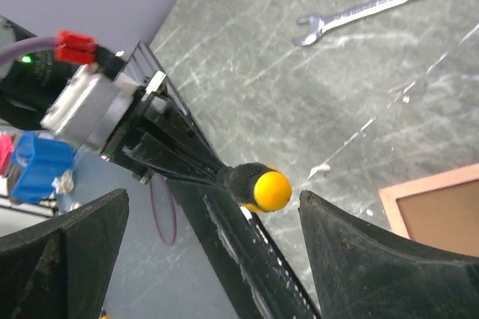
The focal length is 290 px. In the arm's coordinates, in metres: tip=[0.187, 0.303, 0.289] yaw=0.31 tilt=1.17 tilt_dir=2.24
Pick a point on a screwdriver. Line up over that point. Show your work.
Screwdriver: pixel (259, 186)
Where the gripper would land: (363, 202)
Offset right in the picture: about 0.015 m (measured in the arm's xy plane; from this camera angle, the point appears left of the landing spot)
Offset up in the picture: about 0.005 m
Picture right, in the arm's axes = (cos(yaw), sin(yaw)) = (cos(0.31), sin(0.31)) = (0.952, 0.305)
Picture up, in the arm's axes = (-sin(yaw), cos(yaw)) = (-0.305, 0.952)
Move = offset right * picture right + offset up * picture up = 0.015 * (0.952, 0.305) + 0.005 * (-0.305, 0.952) = (0.013, 0.009) m
Target = tip + move = (0.187, 0.303) + (0.013, 0.009) = (0.200, 0.312) m
Length of the move = sqrt(0.013^2 + 0.009^2) = 0.016 m
Already lined up (within 0.02 m)? 0.016 < 0.02, so yes
